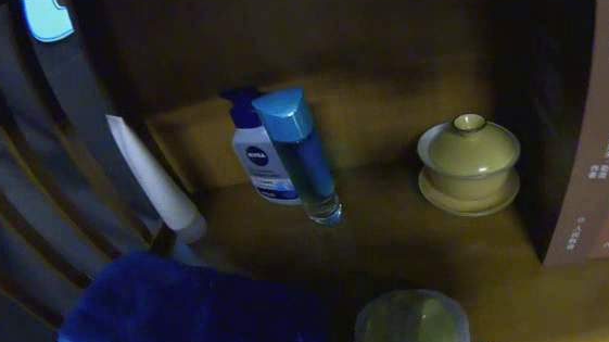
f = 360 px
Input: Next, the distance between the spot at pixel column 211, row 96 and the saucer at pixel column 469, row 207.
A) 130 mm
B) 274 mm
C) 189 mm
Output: B
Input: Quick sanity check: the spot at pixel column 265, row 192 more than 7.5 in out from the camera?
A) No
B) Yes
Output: B
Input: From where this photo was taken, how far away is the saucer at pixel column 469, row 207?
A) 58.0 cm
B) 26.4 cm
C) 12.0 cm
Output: B
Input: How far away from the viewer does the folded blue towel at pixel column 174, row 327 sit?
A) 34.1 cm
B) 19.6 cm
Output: B
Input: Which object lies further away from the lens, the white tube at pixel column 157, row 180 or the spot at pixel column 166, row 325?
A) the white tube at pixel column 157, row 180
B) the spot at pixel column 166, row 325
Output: A
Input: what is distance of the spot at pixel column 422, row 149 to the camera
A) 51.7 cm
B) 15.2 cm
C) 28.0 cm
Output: C
